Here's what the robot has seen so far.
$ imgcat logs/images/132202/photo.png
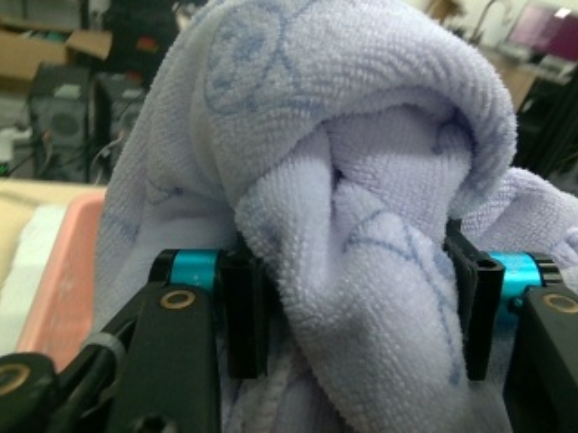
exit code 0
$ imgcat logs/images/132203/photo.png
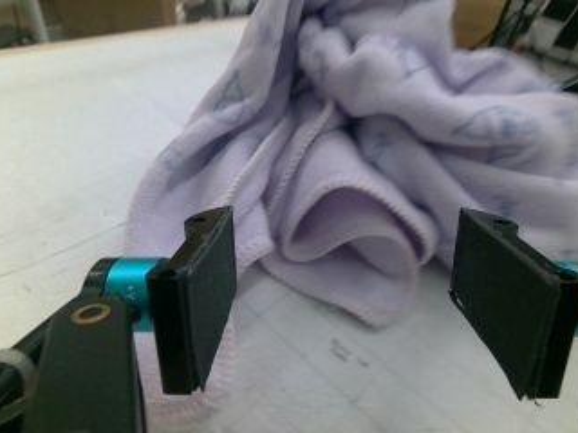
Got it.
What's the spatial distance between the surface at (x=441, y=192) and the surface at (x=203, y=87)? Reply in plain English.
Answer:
Around 0.22 m, point to point.
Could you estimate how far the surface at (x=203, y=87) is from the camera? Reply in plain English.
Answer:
0.31 m from the camera.
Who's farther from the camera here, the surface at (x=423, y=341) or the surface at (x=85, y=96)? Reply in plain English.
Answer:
I think the surface at (x=85, y=96).
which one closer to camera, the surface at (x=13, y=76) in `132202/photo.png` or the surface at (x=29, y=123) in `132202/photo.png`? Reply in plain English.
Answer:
It looks like the surface at (x=29, y=123) in `132202/photo.png` is nearer.
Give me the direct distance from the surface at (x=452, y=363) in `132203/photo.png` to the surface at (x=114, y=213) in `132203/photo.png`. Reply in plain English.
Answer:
Best guess: 0.16 m.
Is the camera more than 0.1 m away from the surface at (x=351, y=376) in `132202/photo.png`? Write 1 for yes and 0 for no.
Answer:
0
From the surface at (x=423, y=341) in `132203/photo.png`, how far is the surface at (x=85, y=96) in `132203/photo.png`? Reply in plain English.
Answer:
roughly 0.27 m
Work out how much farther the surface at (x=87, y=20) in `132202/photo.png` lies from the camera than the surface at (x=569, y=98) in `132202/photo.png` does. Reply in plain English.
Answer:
by 1.16 m
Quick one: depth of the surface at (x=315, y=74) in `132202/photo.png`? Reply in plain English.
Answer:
0.07 m, roughly.
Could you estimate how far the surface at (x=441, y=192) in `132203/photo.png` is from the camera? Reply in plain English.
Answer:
It's 0.15 m away.
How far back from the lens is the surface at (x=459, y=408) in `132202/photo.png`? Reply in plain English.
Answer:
0.07 m.
